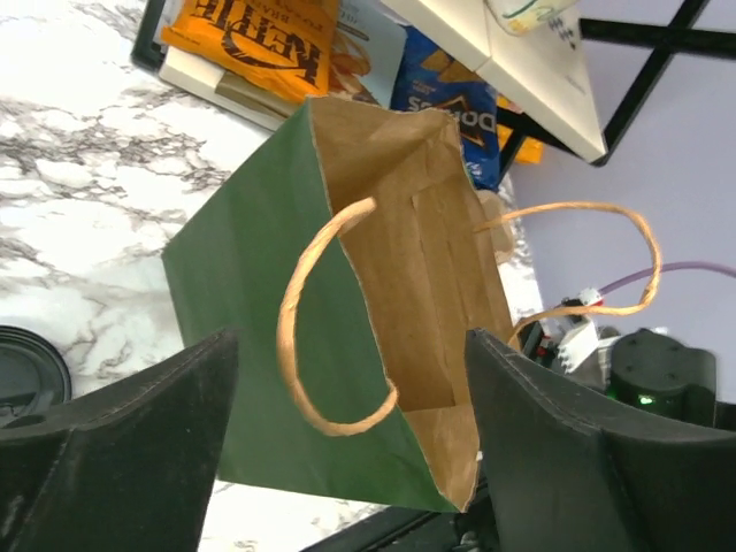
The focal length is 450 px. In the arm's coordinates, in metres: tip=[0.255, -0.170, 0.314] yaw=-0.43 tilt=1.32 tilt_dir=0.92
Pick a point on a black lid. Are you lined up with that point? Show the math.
Black lid: at (35, 373)
Spot straight below the gripper: (130, 406)
Offset right in the picture ≈ -0.070 m
Offset up in the picture ≈ 0.016 m
Picture right, in the arm's axes = (cos(yaw), sin(yaw)) = (cos(-0.43), sin(-0.43)) = (0.909, -0.417)
Picture up, in the arm's axes = (-sin(yaw), cos(yaw)) = (0.417, 0.909)
Move = offset right × picture right + offset up × picture up = -0.070 × (0.909, -0.417) + 0.016 × (0.417, 0.909) = (-0.057, 0.044) m
Goal = tip + move = (0.255, -0.170) + (-0.057, 0.044) = (0.198, -0.126) m
Distance to move = √((-0.057)² + 0.044²) = 0.072 m
Lined up (within 0.02 m)? 0.072 ≥ 0.02, so no
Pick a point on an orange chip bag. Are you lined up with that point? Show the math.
Orange chip bag: at (274, 43)
Spot straight below the gripper: (130, 406)
Offset right in the picture ≈ 0.053 m
Offset up in the picture ≈ 0.358 m
Picture right, in the arm's axes = (cos(yaw), sin(yaw)) = (cos(-0.43), sin(-0.43)) = (0.909, -0.417)
Picture up, in the arm's axes = (-sin(yaw), cos(yaw)) = (0.417, 0.909)
Move = offset right × picture right + offset up × picture up = 0.053 × (0.909, -0.417) + 0.358 × (0.417, 0.909) = (0.197, 0.303) m
Goal = tip + move = (0.255, -0.170) + (0.197, 0.303) = (0.452, 0.133) m
Distance to move = √(0.197² + 0.303²) = 0.361 m
Lined up (within 0.02 m)? 0.361 ≥ 0.02, so no
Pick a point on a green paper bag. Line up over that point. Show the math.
Green paper bag: at (397, 288)
Spot straight below the gripper: (130, 406)
Offset right in the picture ≈ 0.122 m
Offset up in the picture ≈ 0.077 m
Picture right, in the arm's axes = (cos(yaw), sin(yaw)) = (cos(-0.43), sin(-0.43)) = (0.909, -0.417)
Picture up, in the arm's axes = (-sin(yaw), cos(yaw)) = (0.417, 0.909)
Move = offset right × picture right + offset up × picture up = 0.122 × (0.909, -0.417) + 0.077 × (0.417, 0.909) = (0.143, 0.019) m
Goal = tip + move = (0.255, -0.170) + (0.143, 0.019) = (0.398, -0.151) m
Distance to move = √(0.143² + 0.019²) = 0.144 m
Lined up before the move (within 0.02 m)? 0.144 ≥ 0.02, so no
